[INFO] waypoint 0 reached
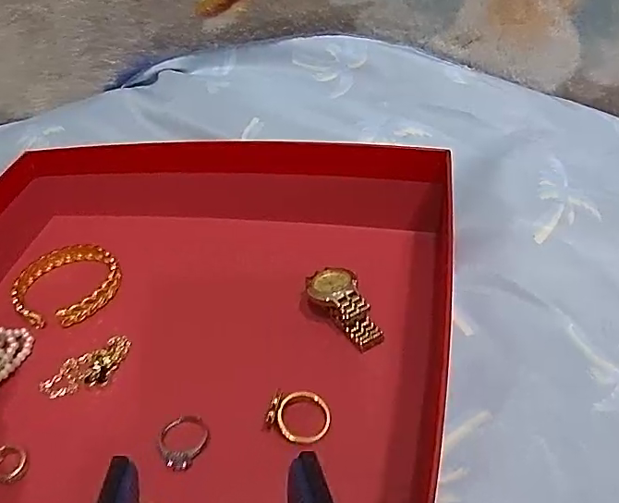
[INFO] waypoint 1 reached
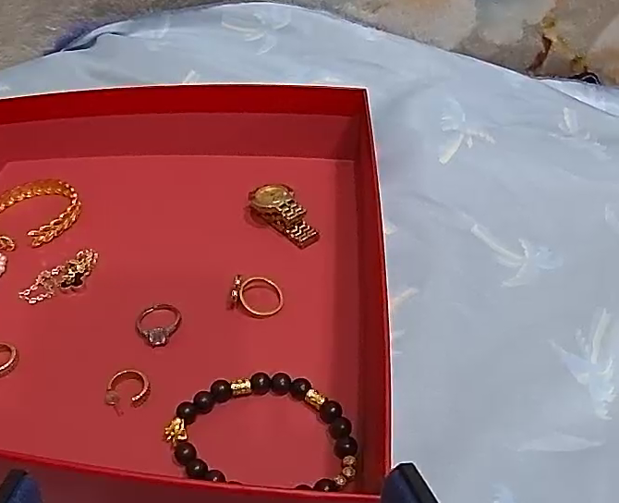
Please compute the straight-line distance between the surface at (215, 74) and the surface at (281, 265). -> around 6.7 inches
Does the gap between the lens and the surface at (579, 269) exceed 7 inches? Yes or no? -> yes
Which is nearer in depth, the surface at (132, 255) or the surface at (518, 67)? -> the surface at (132, 255)
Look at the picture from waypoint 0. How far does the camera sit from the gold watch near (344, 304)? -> around 9.4 inches
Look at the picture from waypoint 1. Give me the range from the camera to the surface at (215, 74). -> around 14.8 inches
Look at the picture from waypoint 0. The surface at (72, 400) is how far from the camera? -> around 8.8 inches
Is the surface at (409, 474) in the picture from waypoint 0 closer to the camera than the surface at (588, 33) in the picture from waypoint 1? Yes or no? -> yes
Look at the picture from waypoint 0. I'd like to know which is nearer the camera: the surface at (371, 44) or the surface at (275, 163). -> the surface at (275, 163)
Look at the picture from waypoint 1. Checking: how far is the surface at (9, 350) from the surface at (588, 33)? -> around 18.1 inches
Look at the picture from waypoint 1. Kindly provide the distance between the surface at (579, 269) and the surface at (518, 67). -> around 8.8 inches
